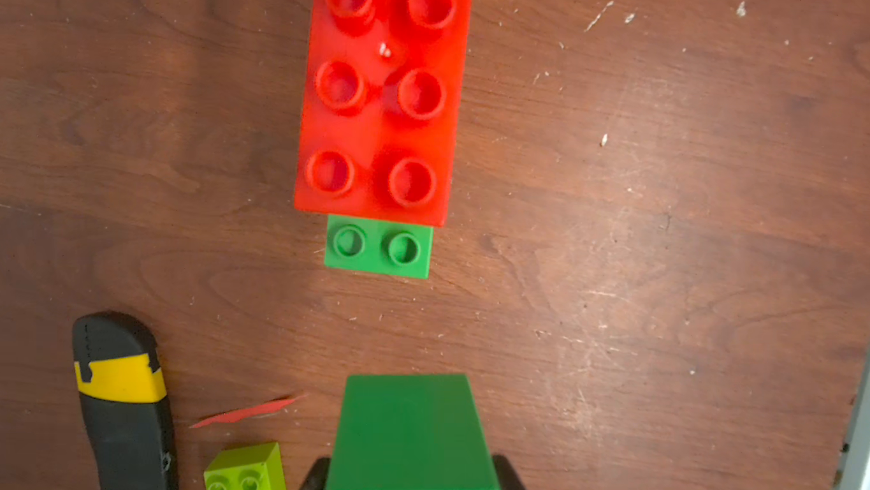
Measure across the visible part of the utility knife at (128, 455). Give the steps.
Real size ≈ 4.0 cm
Edges: (95, 462), (175, 447)
Apparent size = √((175 - 95)² + (462 - 447)²) = 81 px
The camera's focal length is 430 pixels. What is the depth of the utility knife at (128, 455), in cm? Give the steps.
Distance from the camera = focal length · real size / apparent size = 430 · 4.0 / 81 = 21.2 cm
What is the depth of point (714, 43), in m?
0.217
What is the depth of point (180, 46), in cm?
22.2
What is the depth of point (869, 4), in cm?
21.4
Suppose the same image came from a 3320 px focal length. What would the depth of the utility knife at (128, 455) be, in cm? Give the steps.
Distance from the camera = focal length · real size / apparent size = 3320 · 4.0 / 81 = 164.0 cm
